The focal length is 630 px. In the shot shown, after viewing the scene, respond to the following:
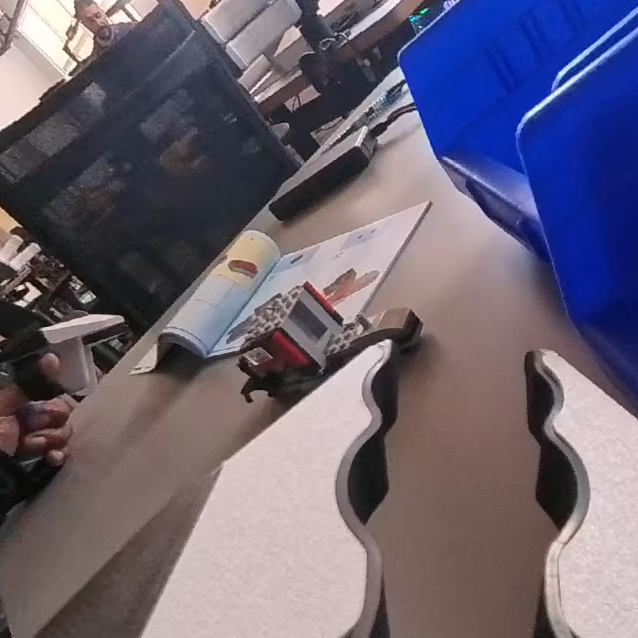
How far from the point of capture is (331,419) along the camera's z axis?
0.107 meters

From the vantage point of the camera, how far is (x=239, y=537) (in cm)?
8.4

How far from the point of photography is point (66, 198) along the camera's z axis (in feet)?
3.820

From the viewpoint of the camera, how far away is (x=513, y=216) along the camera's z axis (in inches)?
10.28

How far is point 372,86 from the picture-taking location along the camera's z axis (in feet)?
4.975

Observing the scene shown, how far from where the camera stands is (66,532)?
19.70 inches

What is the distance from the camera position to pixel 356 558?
0.256 feet

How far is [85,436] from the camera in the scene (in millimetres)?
662

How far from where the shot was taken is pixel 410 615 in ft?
0.666
